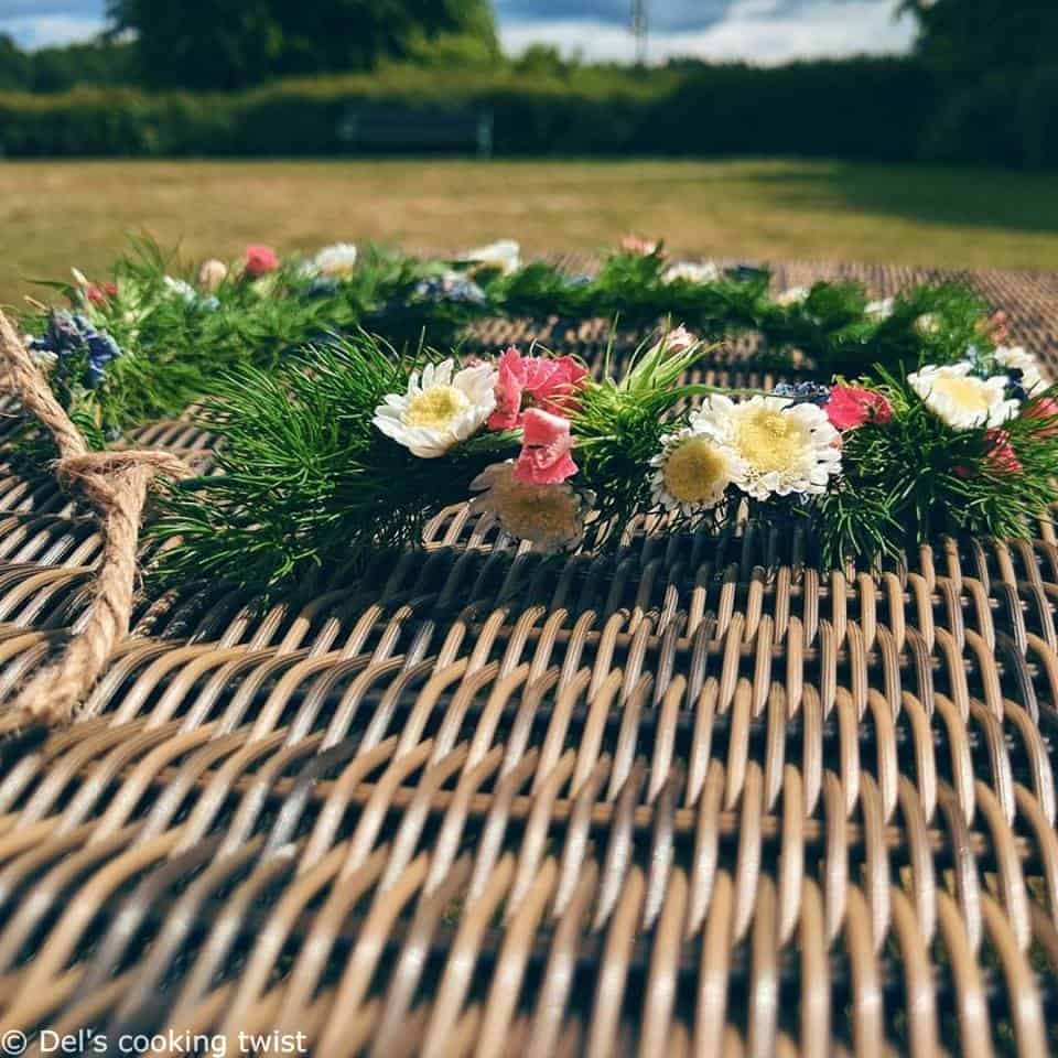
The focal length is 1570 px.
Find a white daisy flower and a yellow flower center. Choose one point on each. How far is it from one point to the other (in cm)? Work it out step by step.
White daisy flower: pixel (775, 443), depth ≈ 28.9 cm
Yellow flower center: pixel (694, 471), depth ≈ 28.7 cm
Offset in the image plane ≈ 1.6 cm
Depth offset = 28.9 - 28.7 = 0.2 cm
Straight-line distance = sqrt(offset in the image plane^2 + depth offset^2) = sqrt(1.6^2 + 0.2^2) = 1.6 cm
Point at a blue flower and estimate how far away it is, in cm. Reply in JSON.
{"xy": [76, 344], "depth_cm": 35.2}
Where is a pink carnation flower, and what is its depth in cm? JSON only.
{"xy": [533, 387], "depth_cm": 29.0}
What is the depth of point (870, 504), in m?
0.295
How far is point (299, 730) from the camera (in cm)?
25.2
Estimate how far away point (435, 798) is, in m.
0.240
